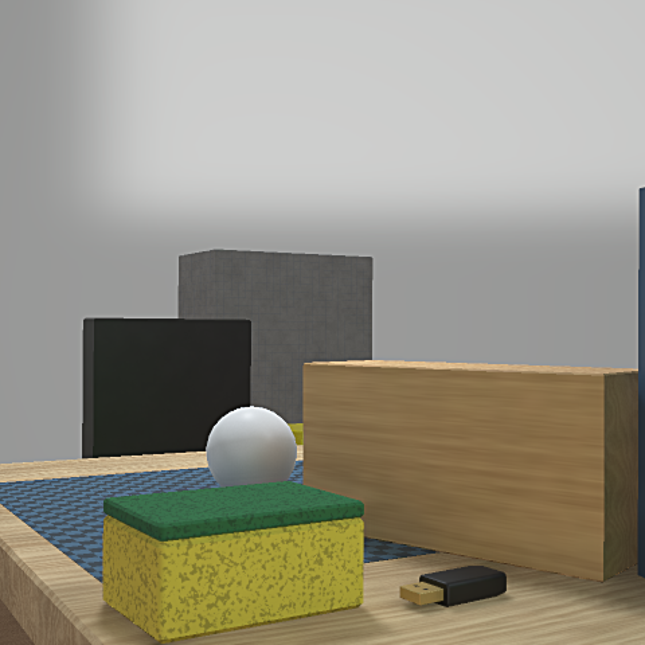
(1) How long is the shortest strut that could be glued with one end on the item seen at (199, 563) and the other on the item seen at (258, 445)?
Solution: Around 5.9 in
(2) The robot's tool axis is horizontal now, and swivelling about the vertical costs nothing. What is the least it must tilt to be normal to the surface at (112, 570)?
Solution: Around 0°
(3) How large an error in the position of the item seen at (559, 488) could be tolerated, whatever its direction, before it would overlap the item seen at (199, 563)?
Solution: Around 3.0 in
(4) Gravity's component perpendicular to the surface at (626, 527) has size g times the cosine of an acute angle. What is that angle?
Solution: Around 90°
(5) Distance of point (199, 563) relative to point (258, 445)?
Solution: Around 9.2 in
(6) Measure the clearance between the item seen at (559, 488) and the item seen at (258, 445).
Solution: Around 1.9 in
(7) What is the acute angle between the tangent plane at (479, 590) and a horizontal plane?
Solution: Around 89°
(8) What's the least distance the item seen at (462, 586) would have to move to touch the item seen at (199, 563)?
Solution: Around 0.6 in
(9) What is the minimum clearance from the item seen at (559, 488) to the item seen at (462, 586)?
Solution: Around 1.5 in
